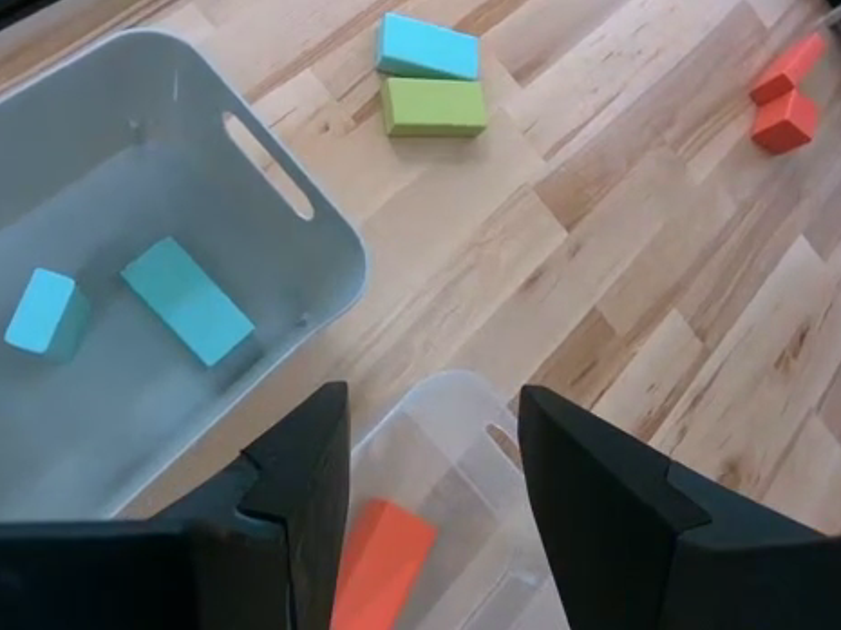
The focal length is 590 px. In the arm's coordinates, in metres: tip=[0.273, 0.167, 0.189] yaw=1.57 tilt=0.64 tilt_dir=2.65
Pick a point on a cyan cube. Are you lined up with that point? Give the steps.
Cyan cube: pixel (51, 317)
Spot straight below the gripper: (287, 426)
Offset right in the image ≈ -0.099 m
Offset up in the image ≈ 0.039 m
Image right, in the arm's axes = (cos(yaw), sin(yaw)) = (cos(1.57), sin(1.57)) = (0.001, 1.000)
Image up, in the arm's axes = (-sin(yaw), cos(yaw)) = (-1.000, 0.001)
Move = offset right × image right + offset up × image up = -0.099 × (0.001, 1.000) + 0.039 × (-1.000, 0.001) = (-0.039, -0.099) m
Target = tip + move = (0.273, 0.167) + (-0.039, -0.099) = (0.234, 0.068) m
Distance to move = √((-0.039)² + (-0.099)²) = 0.106 m
Lined up (within 0.02 m)? 0.106 ≥ 0.02, so no
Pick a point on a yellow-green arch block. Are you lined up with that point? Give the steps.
Yellow-green arch block: pixel (433, 107)
Spot straight below the gripper: (287, 426)
Offset right in the image ≈ 0.076 m
Offset up in the image ≈ 0.184 m
Image right, in the arm's axes = (cos(yaw), sin(yaw)) = (cos(1.57), sin(1.57)) = (0.001, 1.000)
Image up, in the arm's axes = (-sin(yaw), cos(yaw)) = (-1.000, 0.001)
Move = offset right × image right + offset up × image up = 0.076 × (0.001, 1.000) + 0.184 × (-1.000, 0.001) = (-0.184, 0.076) m
Target = tip + move = (0.273, 0.167) + (-0.184, 0.076) = (0.089, 0.243) m
Distance to move = √((-0.184)² + 0.076²) = 0.199 m
Lined up (within 0.02 m)? 0.199 ≥ 0.02, so no
